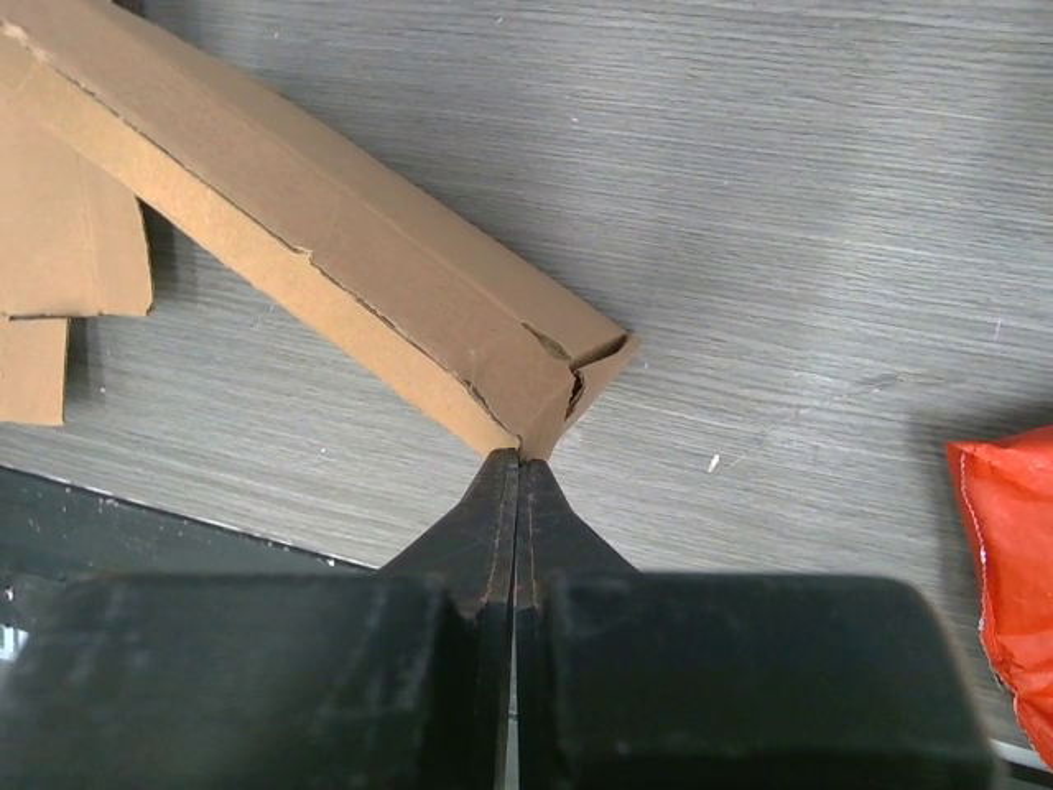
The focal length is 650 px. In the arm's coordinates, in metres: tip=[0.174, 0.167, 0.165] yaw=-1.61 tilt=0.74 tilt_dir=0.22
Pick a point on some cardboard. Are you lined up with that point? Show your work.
Cardboard: pixel (30, 344)
Where the gripper would land if lowered vertically: (598, 382)
Error right in the picture: about -0.301 m
Error up in the picture: about 0.010 m
Picture right, in the arm's axes = (cos(yaw), sin(yaw)) = (cos(-1.61), sin(-1.61)) = (-0.039, -0.999)
Picture up, in the arm's axes = (-sin(yaw), cos(yaw)) = (0.999, -0.039)
Move = error right * picture right + error up * picture up = -0.301 * (-0.039, -0.999) + 0.010 * (0.999, -0.039) = (0.022, 0.300) m
Target = tip + move = (0.174, 0.167) + (0.022, 0.300) = (0.196, 0.467) m
Distance to move = sqrt(0.022^2 + 0.300^2) = 0.301 m
Lined up (within 0.02 m)? 0.301 >= 0.02, so no
